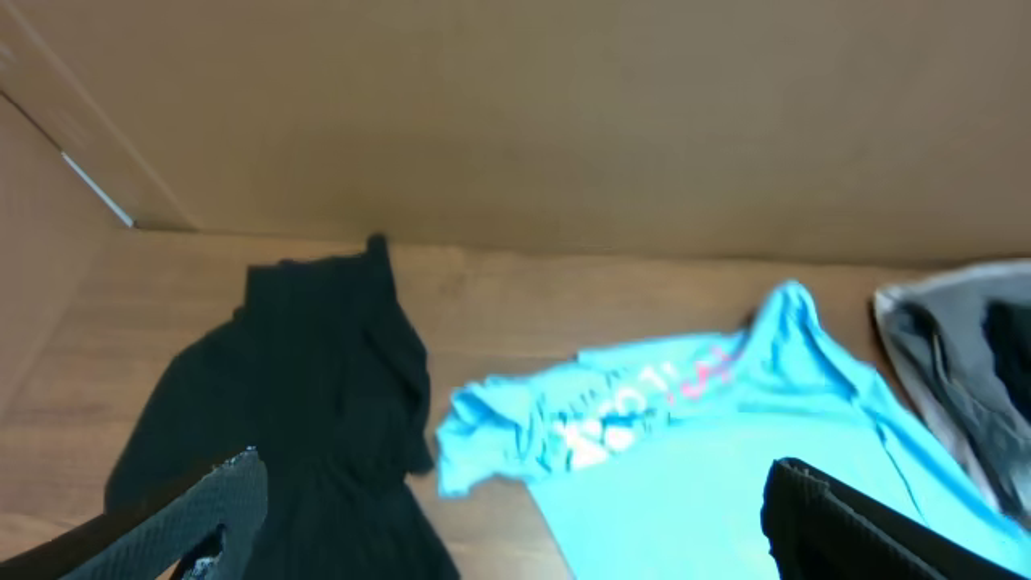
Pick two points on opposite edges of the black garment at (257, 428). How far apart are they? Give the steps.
Physical size ≈ 32.9 cm
Endpoints: (128, 447), (428, 405)
Apparent size = sqrt((428 - 128)^2 + (447 - 405)^2) = 303 px
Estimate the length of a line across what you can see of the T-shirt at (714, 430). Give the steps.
Physical size ≈ 54.6 cm
Endpoints: (438, 436), (923, 427)
Apparent size = sqrt((923 - 438)^2 + (436 - 427)^2) = 485 px
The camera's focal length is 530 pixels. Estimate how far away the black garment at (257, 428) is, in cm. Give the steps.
Depth = focal length * physical size / apparent size = 530 * 32.9 / 303 = 57.5 cm
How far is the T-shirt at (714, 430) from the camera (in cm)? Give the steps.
Depth = focal length * physical size / apparent size = 530 * 54.6 / 485 = 59.7 cm
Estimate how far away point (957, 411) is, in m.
0.565
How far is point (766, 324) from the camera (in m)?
0.629
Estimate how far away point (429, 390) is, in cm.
61.0
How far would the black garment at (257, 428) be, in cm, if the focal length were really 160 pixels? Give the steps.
Depth = focal length * physical size / apparent size = 160 * 32.9 / 303 = 17.4 cm
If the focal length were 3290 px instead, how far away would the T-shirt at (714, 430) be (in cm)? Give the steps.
Depth = focal length * physical size / apparent size = 3290 * 54.6 / 485 = 370.4 cm
